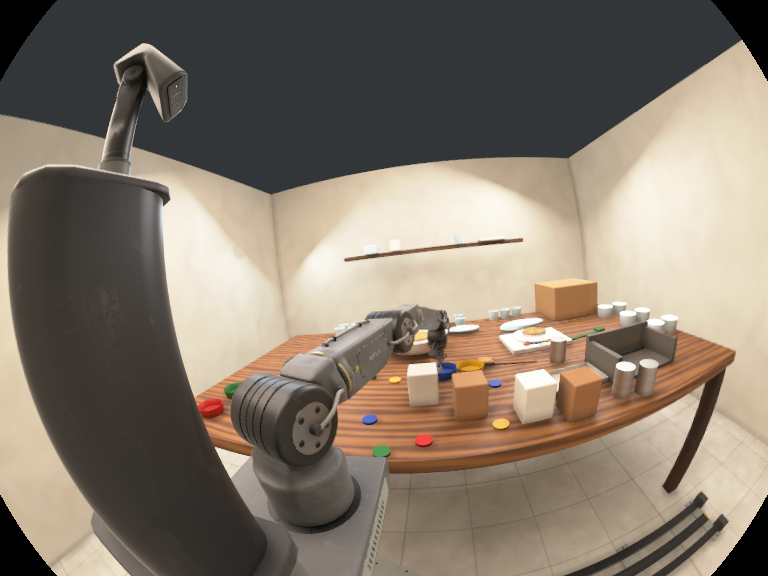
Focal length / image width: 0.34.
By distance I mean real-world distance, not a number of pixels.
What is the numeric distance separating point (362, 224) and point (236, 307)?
1.654 m

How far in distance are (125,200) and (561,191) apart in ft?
11.715

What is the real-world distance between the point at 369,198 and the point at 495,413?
2719 mm

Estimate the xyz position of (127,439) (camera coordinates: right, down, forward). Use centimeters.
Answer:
(-10.1, 6.0, 5.5)

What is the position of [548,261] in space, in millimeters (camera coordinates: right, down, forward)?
(1952, -314, 2689)

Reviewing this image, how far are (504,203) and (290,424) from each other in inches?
121.06

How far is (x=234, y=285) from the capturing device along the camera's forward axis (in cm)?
230.7

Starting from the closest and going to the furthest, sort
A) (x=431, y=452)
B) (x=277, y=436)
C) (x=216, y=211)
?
(x=277, y=436), (x=431, y=452), (x=216, y=211)

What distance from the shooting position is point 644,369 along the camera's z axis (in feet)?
1.464

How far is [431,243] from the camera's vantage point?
2.875 m

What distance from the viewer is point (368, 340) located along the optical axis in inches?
18.03

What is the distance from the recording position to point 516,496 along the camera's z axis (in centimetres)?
89.6

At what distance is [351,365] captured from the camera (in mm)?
407

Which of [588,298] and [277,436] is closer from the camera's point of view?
[277,436]

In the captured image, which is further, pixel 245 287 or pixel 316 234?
pixel 316 234

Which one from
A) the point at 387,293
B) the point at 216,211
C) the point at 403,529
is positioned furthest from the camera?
the point at 387,293

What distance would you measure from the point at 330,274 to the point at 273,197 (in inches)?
51.18

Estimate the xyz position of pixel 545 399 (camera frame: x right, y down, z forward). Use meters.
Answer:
(0.399, 0.276, 0.524)

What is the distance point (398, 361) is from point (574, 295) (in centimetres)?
110.8

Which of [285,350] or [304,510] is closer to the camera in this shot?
[304,510]

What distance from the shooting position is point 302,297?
316.7 centimetres

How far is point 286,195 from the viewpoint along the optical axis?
305.6cm

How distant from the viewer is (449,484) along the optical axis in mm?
1106
